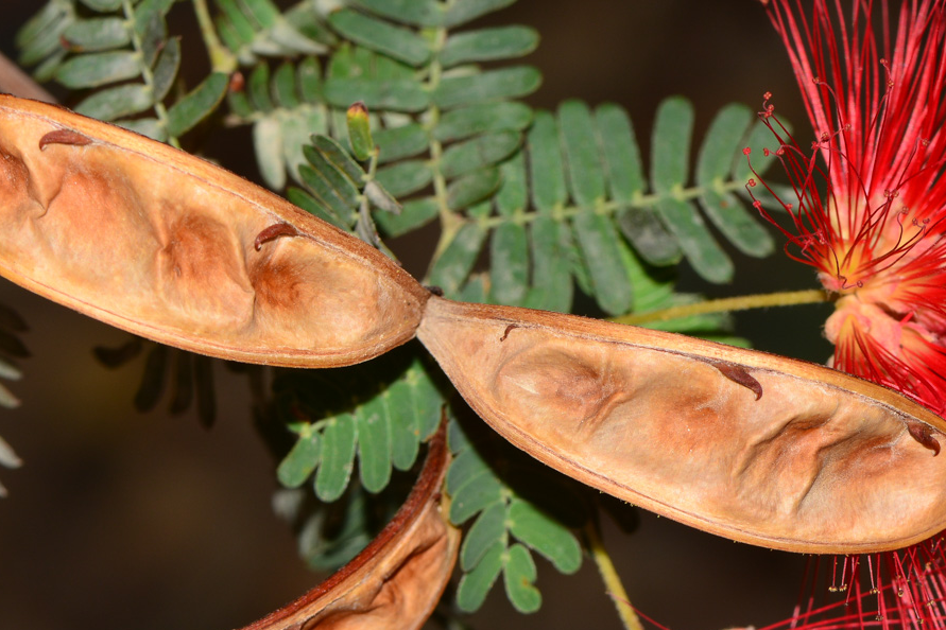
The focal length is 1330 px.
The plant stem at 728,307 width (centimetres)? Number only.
0.1

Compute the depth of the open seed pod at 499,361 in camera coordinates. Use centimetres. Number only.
9.8

